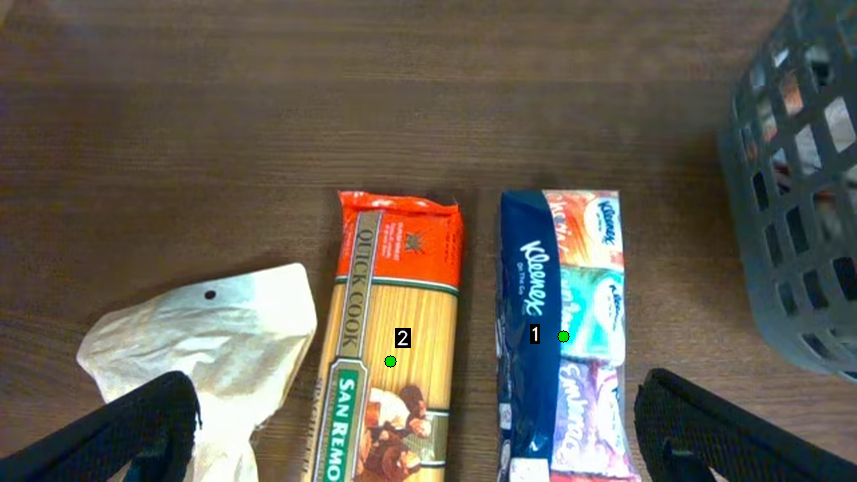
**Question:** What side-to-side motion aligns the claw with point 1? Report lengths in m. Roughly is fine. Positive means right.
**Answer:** 0.07

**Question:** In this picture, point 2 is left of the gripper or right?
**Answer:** left

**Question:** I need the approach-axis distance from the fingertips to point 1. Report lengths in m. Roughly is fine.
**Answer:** 0.11

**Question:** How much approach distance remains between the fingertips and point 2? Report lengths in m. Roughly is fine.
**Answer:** 0.14

